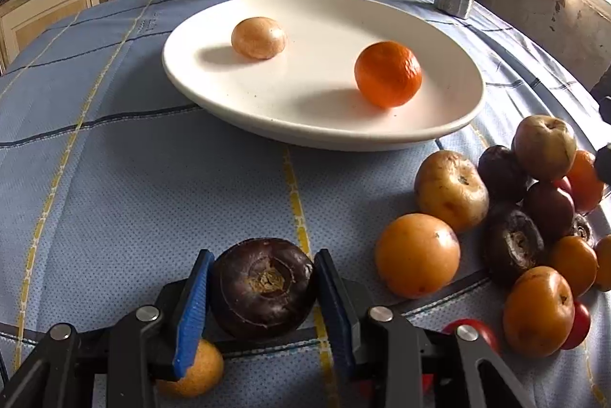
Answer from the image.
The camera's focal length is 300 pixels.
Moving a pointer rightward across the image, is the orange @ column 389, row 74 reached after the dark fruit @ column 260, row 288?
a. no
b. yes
b
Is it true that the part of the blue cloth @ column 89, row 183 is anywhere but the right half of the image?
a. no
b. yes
b
